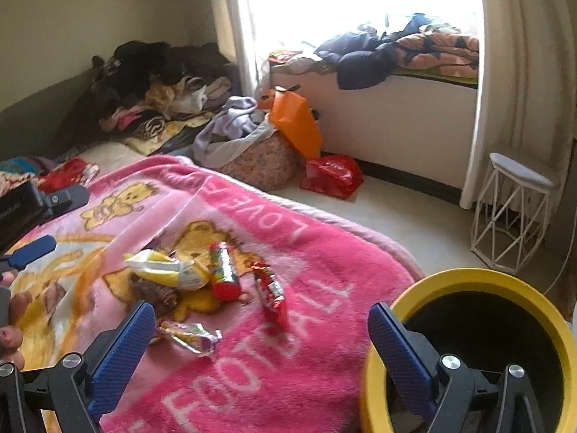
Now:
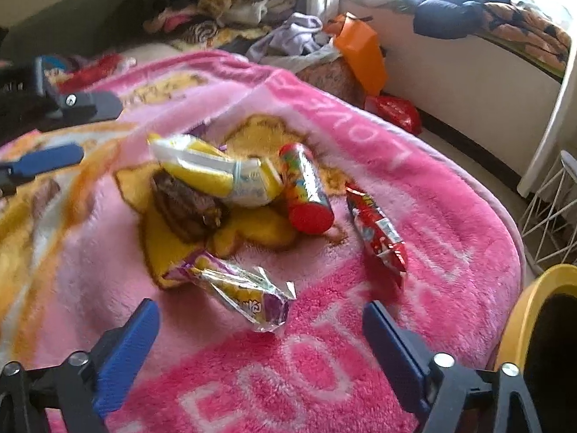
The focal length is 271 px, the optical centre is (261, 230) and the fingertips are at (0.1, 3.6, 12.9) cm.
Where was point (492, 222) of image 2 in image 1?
[376, 259]
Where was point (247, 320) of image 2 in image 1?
[193, 352]
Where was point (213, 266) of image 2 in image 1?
[171, 326]
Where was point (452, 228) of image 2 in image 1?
[335, 274]
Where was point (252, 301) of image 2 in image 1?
[194, 341]
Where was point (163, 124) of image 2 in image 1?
[131, 236]
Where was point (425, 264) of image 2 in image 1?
[309, 304]
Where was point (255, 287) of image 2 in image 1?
[195, 334]
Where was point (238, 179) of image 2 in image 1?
[182, 274]
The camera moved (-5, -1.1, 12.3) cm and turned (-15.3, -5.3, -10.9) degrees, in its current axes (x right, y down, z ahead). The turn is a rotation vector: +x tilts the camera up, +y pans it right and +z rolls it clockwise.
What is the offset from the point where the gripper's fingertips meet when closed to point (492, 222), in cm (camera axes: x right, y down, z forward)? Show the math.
Same point in image 1: (376, 259)
Lens distortion: too large to triangulate
Depth ~ 19.2 cm
Right of the camera ~ 22.7 cm
Down from the camera ~ -0.8 cm
From the fingertips = (right, down, depth) - fingertips = (22.7, -0.8, 19.2) - (0.1, 3.6, 12.9) = (22.6, -4.4, 6.3) cm
Between the fingers? no
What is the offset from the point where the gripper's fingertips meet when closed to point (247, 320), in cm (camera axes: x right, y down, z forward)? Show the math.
Same point in image 1: (193, 352)
Lens distortion: too large to triangulate
Depth ~ 14.0 cm
Right of the camera ~ -0.8 cm
Down from the camera ~ 4.8 cm
From the fingertips = (right, down, depth) - fingertips = (-0.8, 4.8, 14.0) - (0.1, 3.6, 12.9) = (-0.9, 1.2, 1.1) cm
Between the fingers? maybe
